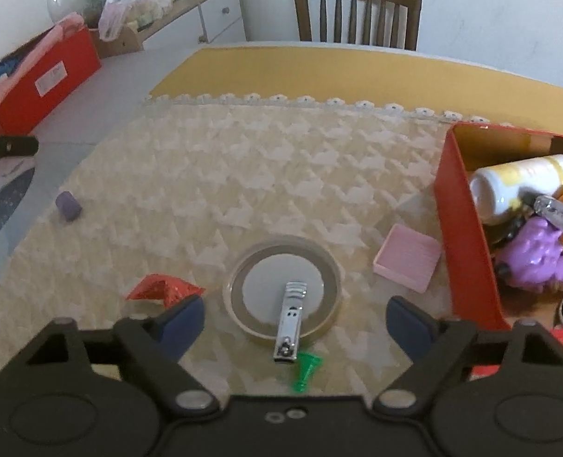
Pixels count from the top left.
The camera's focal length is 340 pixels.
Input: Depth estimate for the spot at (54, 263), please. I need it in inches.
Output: Somewhere near 11.2 inches.
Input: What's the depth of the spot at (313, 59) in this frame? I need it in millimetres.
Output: The camera is 470 millimetres from the spot at (313, 59).
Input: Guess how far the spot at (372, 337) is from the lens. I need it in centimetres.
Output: Its depth is about 21.1 centimetres.
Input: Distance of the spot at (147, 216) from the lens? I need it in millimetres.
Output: The camera is 305 millimetres from the spot at (147, 216).
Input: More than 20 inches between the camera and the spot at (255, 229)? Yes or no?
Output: No
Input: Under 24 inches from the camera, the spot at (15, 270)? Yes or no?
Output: Yes
